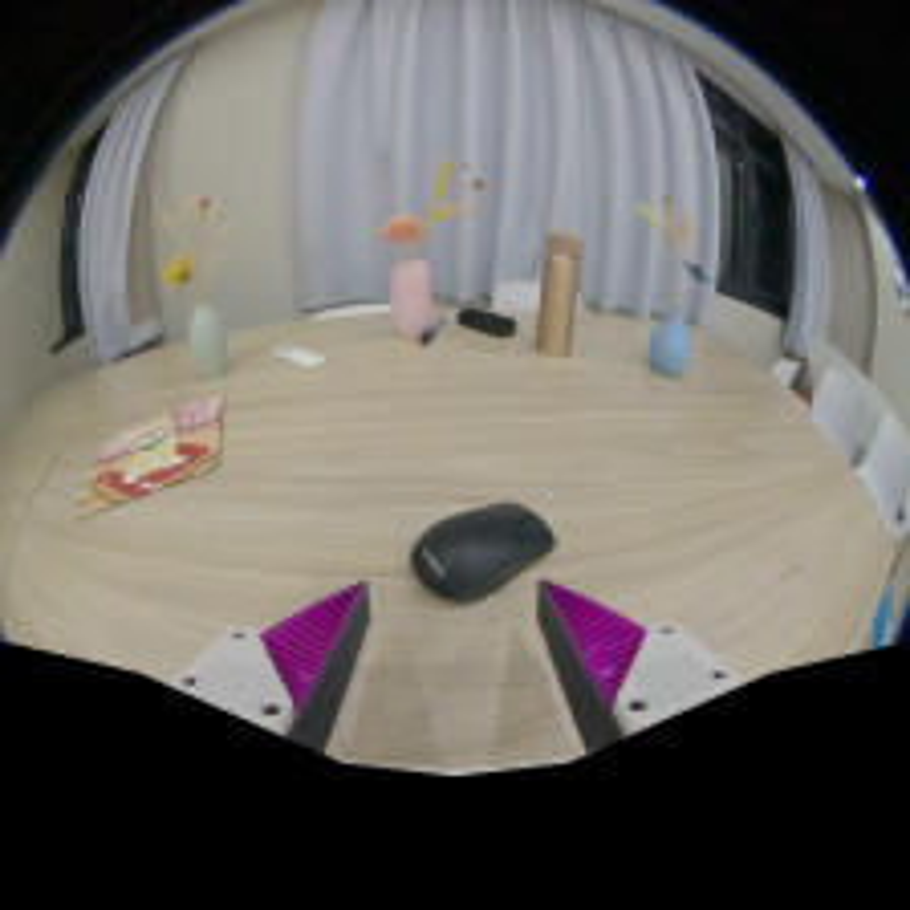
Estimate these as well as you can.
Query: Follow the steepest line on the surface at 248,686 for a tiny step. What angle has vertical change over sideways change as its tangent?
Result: 34°
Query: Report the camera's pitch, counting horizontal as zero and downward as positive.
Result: 37°
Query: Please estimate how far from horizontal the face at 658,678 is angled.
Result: 35°
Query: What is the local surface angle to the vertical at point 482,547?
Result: 76°
